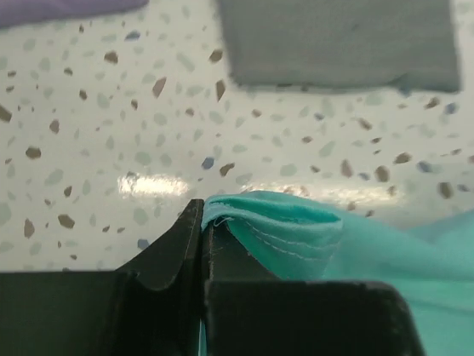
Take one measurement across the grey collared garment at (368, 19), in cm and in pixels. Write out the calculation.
Actual size ≈ 27.6 cm
Opposite edges: (221, 19), (450, 19)
Size in pixels = 450 - 221 = 229 px
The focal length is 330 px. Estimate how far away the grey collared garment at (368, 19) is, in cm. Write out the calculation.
Distance from the camera = focal length * actual size / size in pixels = 330 * 27.6 / 229 = 39.8 cm
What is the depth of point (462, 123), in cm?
38.5
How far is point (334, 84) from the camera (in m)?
0.379
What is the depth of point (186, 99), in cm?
39.9
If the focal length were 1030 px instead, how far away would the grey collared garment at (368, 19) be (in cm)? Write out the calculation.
Distance from the camera = focal length * actual size / size in pixels = 1030 * 27.6 / 229 = 124.1 cm
